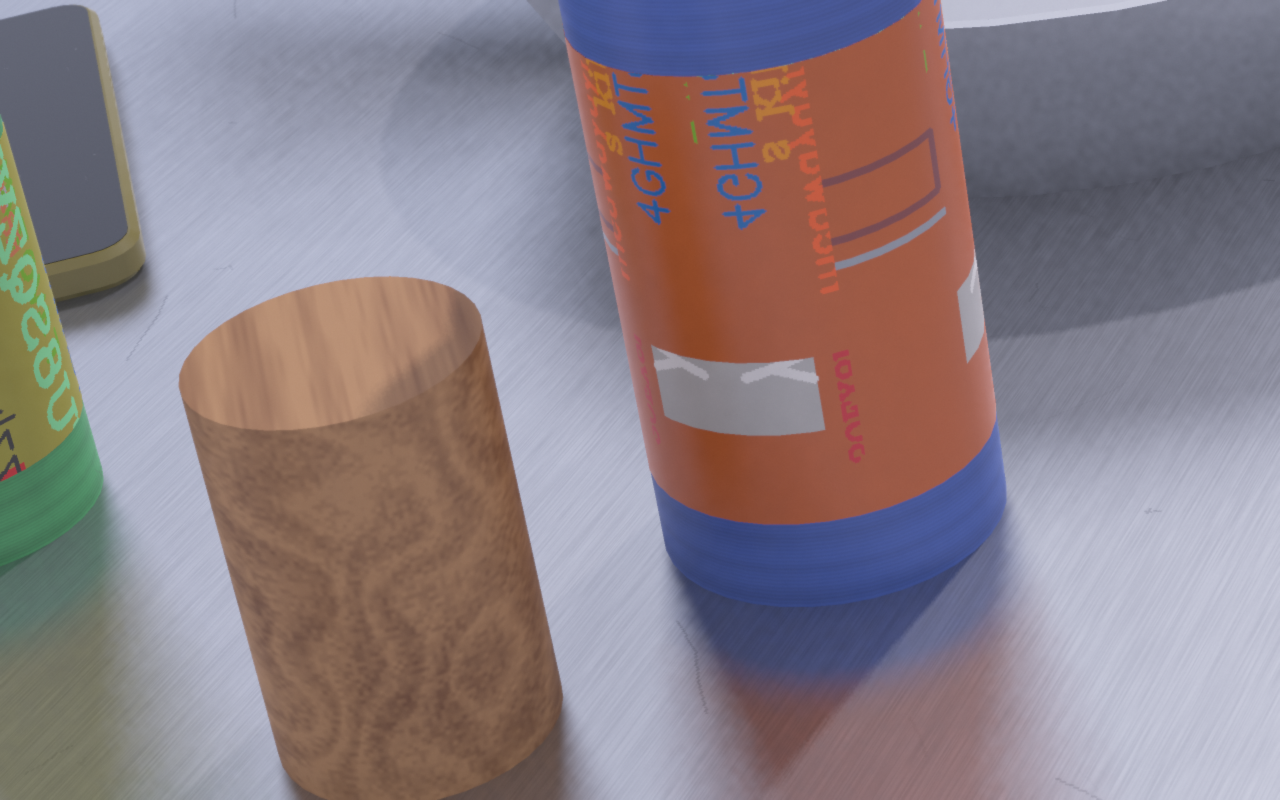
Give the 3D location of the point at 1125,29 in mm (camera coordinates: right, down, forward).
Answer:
(84, -64, 580)

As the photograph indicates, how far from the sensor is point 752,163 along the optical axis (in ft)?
1.562

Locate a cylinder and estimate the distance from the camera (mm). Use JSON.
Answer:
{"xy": [375, 537], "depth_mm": 464}

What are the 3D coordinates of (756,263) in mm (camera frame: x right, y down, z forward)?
(17, -20, 484)

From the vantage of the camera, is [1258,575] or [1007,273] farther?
[1007,273]

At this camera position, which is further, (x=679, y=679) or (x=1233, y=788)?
(x=679, y=679)

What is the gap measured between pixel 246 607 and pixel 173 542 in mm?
85

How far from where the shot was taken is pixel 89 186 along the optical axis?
67.6cm

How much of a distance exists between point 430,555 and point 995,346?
0.142 m

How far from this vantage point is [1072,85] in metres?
0.593

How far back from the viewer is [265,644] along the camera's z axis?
481 millimetres

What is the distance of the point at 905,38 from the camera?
478mm

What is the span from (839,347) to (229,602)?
11.6 cm

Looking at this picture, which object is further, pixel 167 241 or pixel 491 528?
pixel 167 241

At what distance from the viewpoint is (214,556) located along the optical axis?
55.7 cm

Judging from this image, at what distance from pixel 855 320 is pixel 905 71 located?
0.037 m

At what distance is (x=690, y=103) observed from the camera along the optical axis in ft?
1.552

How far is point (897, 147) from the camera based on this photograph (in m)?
0.482
